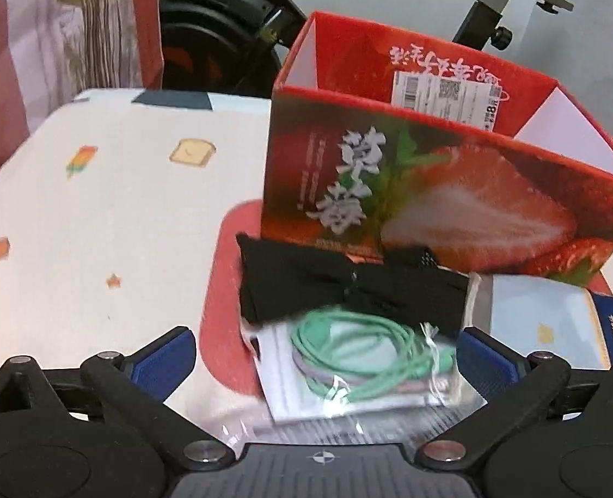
What is the distance between the camera and point 244,80, in mm? Format: JSON
Answer: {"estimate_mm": 823}
Distance of the table at 60,222 from the lens, in mm? Format: JSON
Answer: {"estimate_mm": 299}
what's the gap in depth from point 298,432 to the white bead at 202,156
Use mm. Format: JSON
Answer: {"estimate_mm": null}
Locate a red mat and estimate the distance from the camera (mm). Format: JSON
Answer: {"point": [228, 303], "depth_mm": 275}
How far off is the red strawberry box at 441,200 from whoever took this picture, in mm? Format: JSON
Answer: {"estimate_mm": 273}
